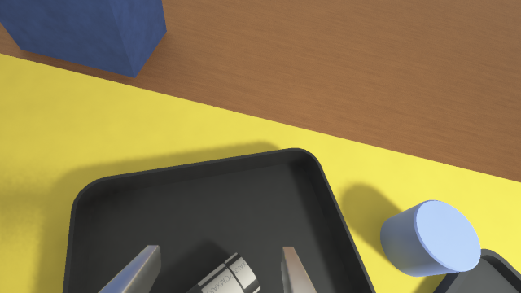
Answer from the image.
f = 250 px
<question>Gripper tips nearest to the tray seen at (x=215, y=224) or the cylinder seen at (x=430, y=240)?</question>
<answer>tray</answer>
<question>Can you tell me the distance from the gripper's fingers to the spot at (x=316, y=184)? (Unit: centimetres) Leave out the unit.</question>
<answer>15.4</answer>
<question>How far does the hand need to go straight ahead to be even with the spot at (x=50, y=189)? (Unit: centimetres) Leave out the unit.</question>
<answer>10.3</answer>
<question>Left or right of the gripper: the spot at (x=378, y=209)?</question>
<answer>right</answer>
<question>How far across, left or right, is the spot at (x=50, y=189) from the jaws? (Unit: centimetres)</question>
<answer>left 17.0</answer>
